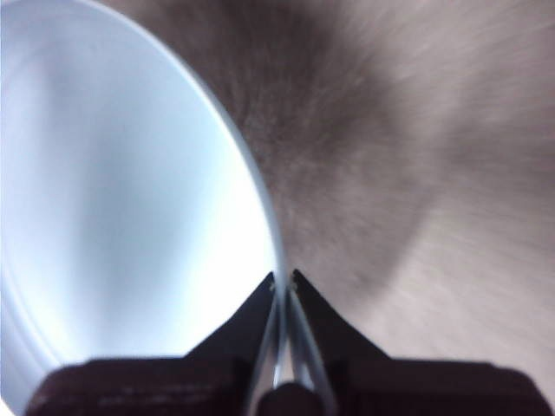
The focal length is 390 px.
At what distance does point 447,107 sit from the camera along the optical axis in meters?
0.163

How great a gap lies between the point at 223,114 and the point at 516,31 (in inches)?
4.60

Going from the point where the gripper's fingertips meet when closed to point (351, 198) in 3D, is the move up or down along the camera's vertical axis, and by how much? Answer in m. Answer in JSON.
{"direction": "up", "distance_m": 0.030}

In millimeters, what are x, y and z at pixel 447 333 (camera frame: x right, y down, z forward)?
(74, 58, 178)

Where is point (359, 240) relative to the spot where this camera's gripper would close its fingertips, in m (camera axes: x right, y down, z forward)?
(0.036, -0.010, 0.055)

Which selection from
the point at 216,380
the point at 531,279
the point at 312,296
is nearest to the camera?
the point at 216,380

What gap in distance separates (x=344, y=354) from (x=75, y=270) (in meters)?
0.186

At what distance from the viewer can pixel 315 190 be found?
0.194 metres

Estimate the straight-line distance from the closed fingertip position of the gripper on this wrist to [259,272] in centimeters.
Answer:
2.4

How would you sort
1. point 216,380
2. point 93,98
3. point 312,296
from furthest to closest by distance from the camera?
point 93,98 > point 312,296 > point 216,380

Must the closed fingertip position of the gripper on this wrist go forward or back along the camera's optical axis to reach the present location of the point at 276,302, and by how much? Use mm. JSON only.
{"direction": "back", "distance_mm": 26}

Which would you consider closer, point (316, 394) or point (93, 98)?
point (316, 394)

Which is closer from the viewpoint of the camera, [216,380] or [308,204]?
[216,380]

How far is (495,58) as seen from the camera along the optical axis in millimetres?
153

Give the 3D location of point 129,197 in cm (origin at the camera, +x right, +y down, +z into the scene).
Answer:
(-7.6, -0.5, 19.2)

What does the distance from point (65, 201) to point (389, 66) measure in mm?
178

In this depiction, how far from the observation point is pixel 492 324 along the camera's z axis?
0.558 feet

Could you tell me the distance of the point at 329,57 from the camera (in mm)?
180

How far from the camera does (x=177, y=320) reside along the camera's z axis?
18.6 cm

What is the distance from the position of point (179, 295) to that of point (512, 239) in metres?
0.148

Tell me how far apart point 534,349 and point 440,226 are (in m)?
0.064

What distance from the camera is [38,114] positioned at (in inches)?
7.94

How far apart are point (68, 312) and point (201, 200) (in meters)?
0.116

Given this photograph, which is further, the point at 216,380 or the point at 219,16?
the point at 219,16

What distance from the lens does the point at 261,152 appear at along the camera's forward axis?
0.665 ft

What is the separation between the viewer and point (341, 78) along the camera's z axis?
0.179 metres

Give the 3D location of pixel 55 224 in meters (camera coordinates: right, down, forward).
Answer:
(-0.126, 0.010, 0.216)
